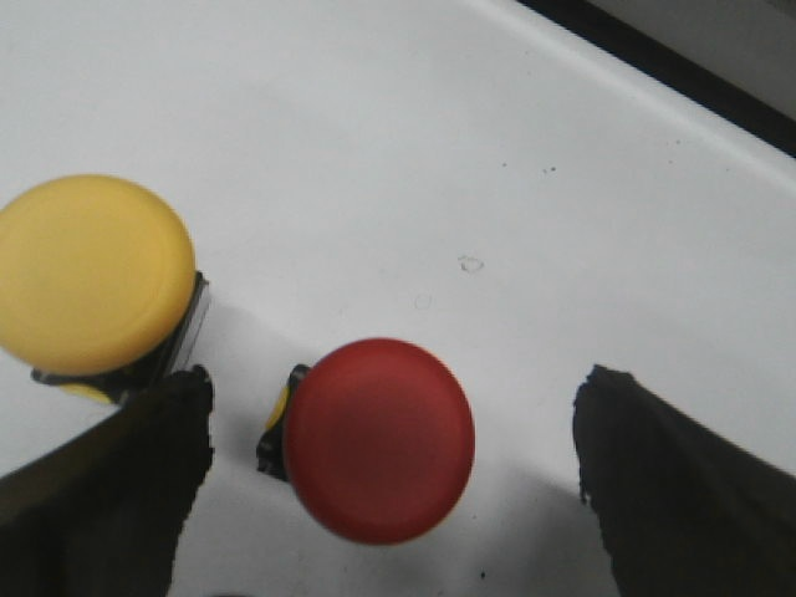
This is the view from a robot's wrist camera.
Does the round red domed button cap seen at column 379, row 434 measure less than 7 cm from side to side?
yes
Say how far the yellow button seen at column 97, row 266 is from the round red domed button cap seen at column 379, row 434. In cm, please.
6.2 cm
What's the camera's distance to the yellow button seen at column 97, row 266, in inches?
Approximately 4.5 in.
